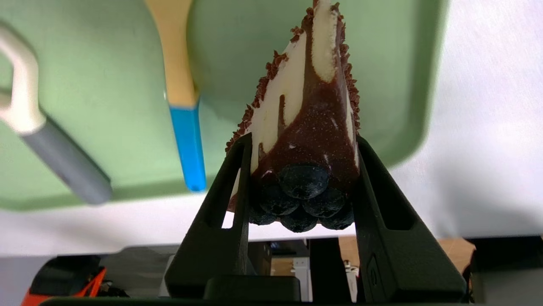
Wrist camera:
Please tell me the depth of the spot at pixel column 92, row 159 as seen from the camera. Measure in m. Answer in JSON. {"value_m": 0.205}
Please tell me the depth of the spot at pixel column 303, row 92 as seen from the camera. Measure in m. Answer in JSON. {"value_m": 0.075}
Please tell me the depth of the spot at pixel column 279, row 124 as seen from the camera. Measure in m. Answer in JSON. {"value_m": 0.085}
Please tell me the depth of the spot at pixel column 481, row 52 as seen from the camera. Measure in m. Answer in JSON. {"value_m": 0.119}
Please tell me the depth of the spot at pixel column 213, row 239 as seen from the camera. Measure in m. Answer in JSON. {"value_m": 0.071}
